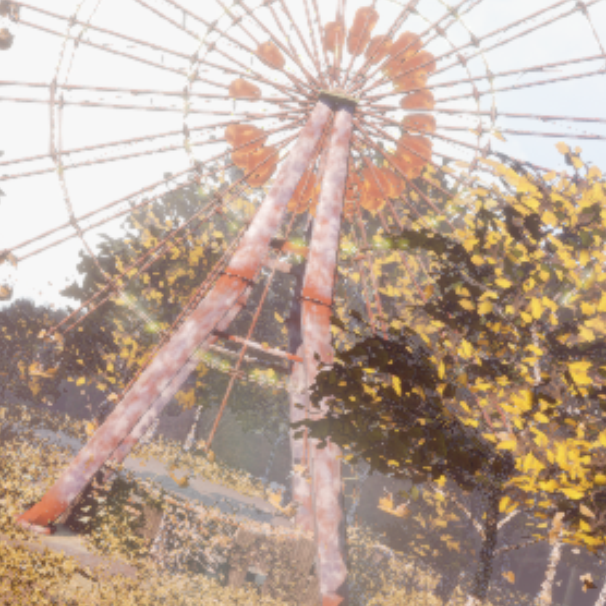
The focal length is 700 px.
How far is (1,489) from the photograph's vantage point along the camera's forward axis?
35356 millimetres

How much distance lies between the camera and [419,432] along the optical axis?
21.1 metres

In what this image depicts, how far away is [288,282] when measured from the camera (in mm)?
77600

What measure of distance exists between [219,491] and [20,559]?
49818 millimetres

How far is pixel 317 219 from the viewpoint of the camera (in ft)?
127

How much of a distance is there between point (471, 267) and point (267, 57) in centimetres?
2364

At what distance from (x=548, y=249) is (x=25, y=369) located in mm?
42668

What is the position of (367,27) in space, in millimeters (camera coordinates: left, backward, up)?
(-3199, -43914, 15973)

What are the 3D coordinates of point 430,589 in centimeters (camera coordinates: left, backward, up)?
(-1091, -6576, -2617)

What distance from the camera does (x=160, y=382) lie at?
3445 cm

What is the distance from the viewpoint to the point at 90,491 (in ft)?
120

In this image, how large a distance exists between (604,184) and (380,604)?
30.2 m

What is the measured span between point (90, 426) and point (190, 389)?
35.0 feet

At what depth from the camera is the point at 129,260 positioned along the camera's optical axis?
49101 mm

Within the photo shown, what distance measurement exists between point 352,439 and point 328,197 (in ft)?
55.4

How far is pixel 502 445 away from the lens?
24.6 metres

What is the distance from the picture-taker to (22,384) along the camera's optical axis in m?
58.3

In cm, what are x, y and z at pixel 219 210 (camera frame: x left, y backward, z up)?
(528, -4205, 544)
